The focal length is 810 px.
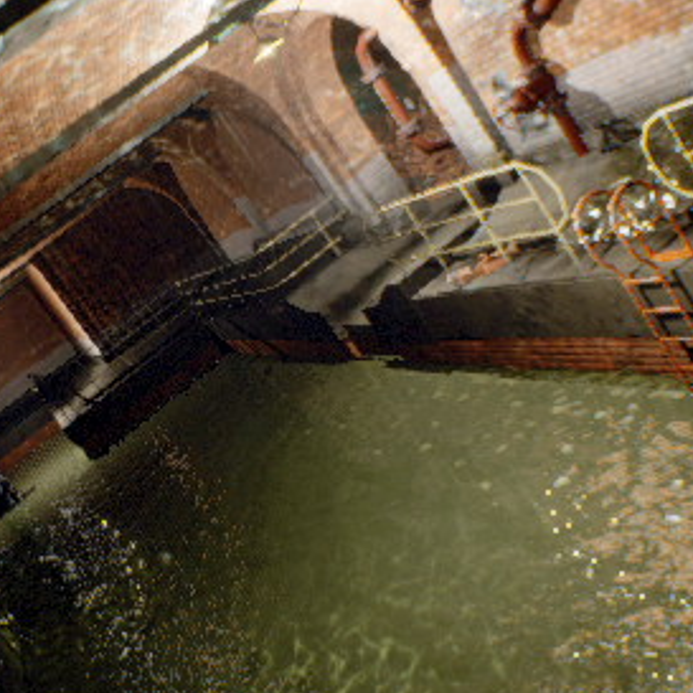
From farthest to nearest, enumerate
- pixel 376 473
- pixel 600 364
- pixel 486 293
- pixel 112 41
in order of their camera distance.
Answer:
pixel 376 473
pixel 486 293
pixel 600 364
pixel 112 41

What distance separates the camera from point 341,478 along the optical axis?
20.0 meters

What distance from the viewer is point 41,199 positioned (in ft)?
45.5

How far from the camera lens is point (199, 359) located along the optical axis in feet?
75.4

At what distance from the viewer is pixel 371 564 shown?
1659cm

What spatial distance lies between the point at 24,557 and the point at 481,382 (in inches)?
987

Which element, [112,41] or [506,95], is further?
[506,95]

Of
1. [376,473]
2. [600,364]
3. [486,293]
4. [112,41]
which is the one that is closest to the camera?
[112,41]

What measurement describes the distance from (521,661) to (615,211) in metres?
6.56

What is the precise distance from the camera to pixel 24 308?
32.3 metres

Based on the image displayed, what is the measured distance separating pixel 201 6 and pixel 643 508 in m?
7.98

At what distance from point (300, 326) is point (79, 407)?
396 inches

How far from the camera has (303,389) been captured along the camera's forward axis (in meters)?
19.4

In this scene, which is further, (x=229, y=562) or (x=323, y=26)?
(x=229, y=562)

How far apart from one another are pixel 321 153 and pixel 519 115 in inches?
212

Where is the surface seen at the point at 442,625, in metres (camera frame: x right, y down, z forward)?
(1.45, 4.59, 13.76)

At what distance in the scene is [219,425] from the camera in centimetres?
2325

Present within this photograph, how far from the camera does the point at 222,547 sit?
21594 millimetres

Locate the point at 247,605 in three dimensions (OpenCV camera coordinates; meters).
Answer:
(-2.38, 6.07, 18.68)

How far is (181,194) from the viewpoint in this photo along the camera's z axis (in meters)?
24.6

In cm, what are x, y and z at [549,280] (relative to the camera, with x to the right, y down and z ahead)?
(197, -65, 907)

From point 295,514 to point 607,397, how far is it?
40.9 ft

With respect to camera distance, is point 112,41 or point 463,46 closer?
point 112,41
